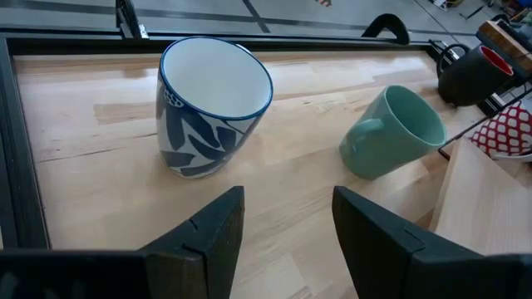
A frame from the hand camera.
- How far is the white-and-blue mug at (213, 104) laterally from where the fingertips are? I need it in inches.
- It comes to 2.4 inches to the left.
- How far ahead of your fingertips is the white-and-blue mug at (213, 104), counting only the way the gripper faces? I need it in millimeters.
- 155 millimeters or so.
